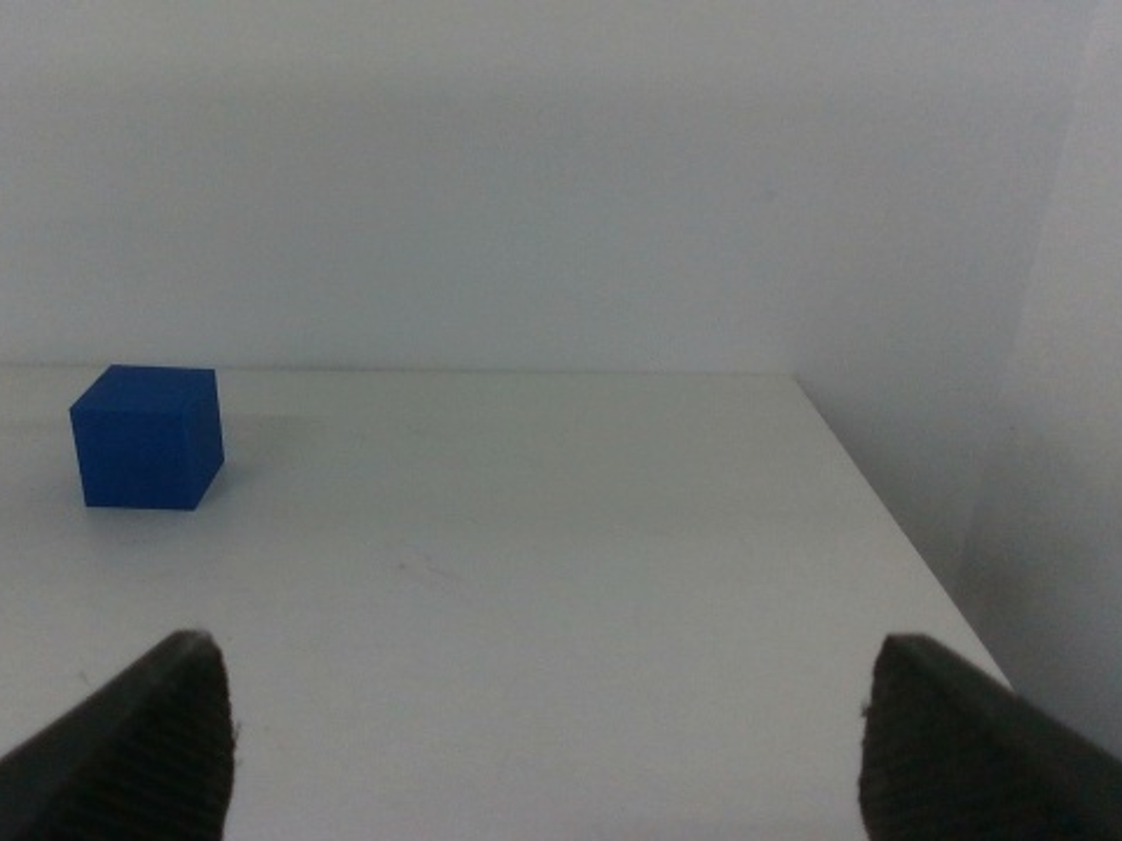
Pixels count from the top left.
> Planning a pinch grasp on the blue cube located at x=150, y=438: how wide is it? Tell me briefly.
I'd say 2.7 inches.
